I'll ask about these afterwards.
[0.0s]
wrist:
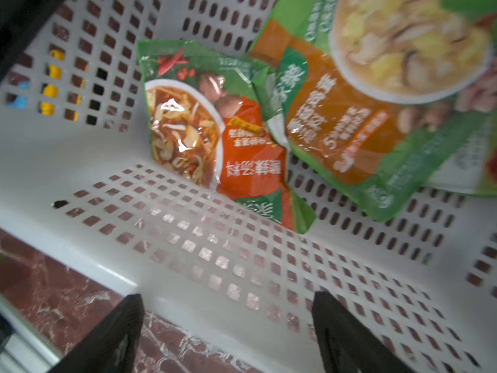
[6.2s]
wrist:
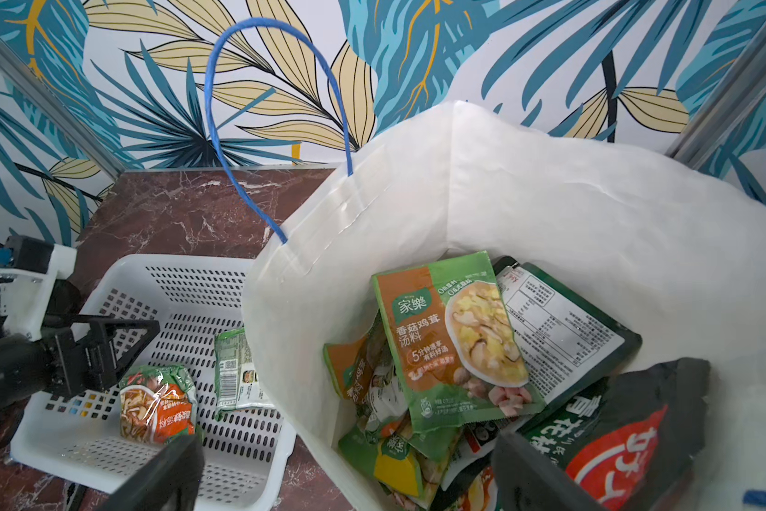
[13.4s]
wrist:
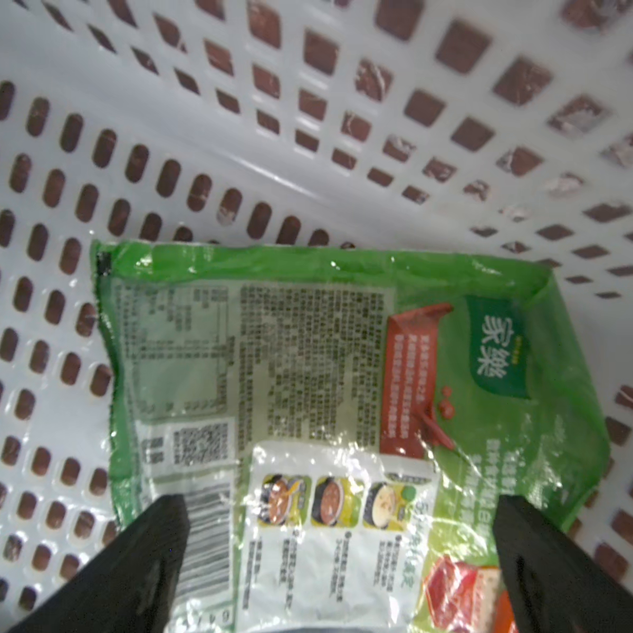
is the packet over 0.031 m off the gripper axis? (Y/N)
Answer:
N
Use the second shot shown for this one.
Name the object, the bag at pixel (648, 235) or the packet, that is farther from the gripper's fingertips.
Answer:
bag
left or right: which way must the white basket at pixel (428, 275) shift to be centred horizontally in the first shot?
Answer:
left
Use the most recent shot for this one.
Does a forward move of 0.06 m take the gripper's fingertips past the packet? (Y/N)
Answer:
Y
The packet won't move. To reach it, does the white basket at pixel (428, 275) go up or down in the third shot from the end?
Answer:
up
